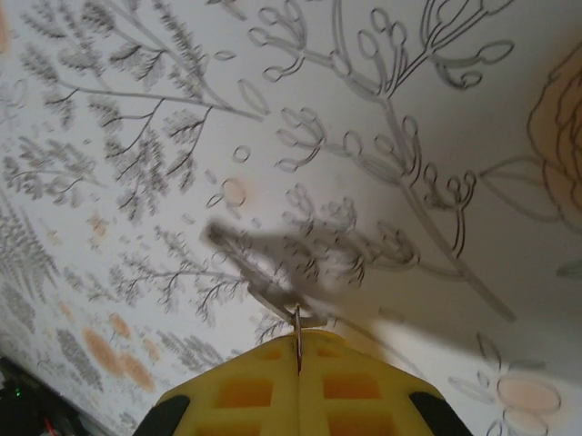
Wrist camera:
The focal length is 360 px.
<question>camera to the point at column 287, row 16 distance pls
Use a full sentence.</question>
<answer>The z-distance from the camera to the point at column 287, row 16 is 7.9 cm.</answer>
<question>What's the z-distance of the key at column 282, row 302 from the camera? Use a full sentence.</question>
<answer>Judging by eye, the key at column 282, row 302 is 11.9 cm from the camera.</answer>
<question>Estimate the camera's range to the point at column 35, row 153. Use a full sentence.</question>
<answer>Looking through the camera, the point at column 35, row 153 is about 17.5 cm away.</answer>
<question>How far away does the point at column 150, row 238 sit from the point where this was shot? Use a full sentence.</question>
<answer>Relative to the camera, the point at column 150, row 238 sits at a depth of 14.8 cm.</answer>
